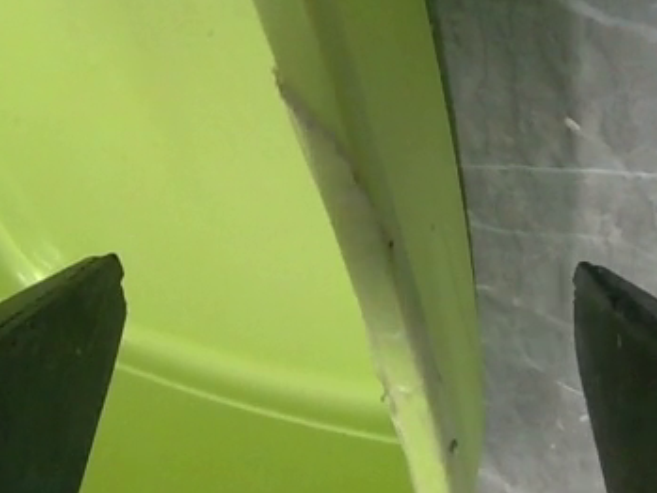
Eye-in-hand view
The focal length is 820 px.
How far away does the spot at (x=264, y=475) sit from the point where this was shot? (Unit: m)
0.336
Distance from camera to the spot at (x=130, y=433): does it exceed 0.3m? True or false?
true
If I'm looking through this camera, how far away is the spot at (x=130, y=79)? (Unit: m)
0.257
distance from camera to the spot at (x=110, y=59)? (Unit: m)
0.254
In terms of depth, which comes first from the camera: the spot at (x=373, y=260) or the spot at (x=53, y=258)?
spot at (x=373, y=260)
Between the spot at (x=373, y=260) and the spot at (x=505, y=484), what's the distance? (Unit: m)
0.216
What's the z-distance of the spot at (x=505, y=484) from the camera? (Unit: m)
0.324
